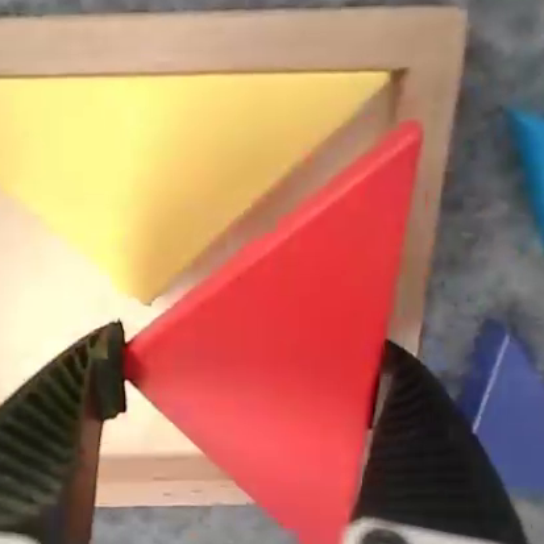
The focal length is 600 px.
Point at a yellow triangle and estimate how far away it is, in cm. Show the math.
Pixel: (142, 161)
Edges: (133, 75), (137, 298)
Size in pixels = sqrt((137 - 133)^2 + (298 - 75)^2) = 223 px
Physical size: about 4.6 cm
Depth = focal length * physical size / size in pixels = 600 * 4.6 / 223 = 12.4 cm
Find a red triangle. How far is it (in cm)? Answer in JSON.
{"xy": [286, 347], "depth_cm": 11.1}
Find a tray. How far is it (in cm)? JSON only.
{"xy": [128, 41], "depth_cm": 10.9}
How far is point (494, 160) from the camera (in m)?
0.12
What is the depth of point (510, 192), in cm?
12.6
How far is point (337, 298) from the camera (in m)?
0.10
